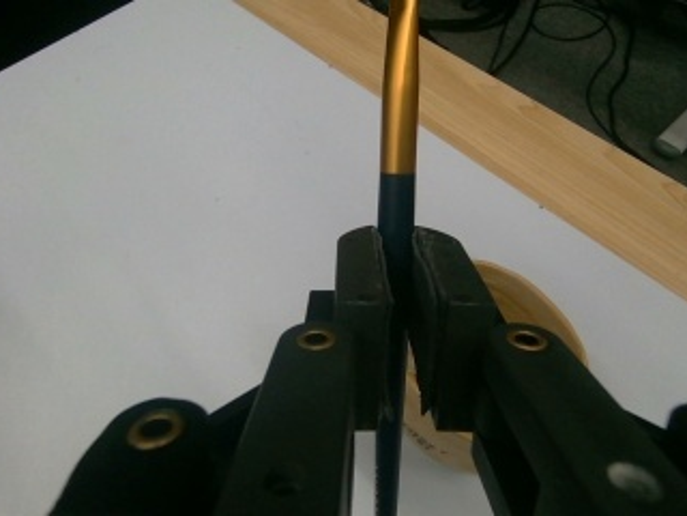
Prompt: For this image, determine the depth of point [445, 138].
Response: 35.9 cm

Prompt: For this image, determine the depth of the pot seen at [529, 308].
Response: 19.5 cm

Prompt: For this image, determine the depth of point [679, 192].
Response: 32.2 cm

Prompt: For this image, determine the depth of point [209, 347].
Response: 26.7 cm

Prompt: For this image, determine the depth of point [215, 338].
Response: 26.9 cm

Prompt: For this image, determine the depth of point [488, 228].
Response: 29.3 cm

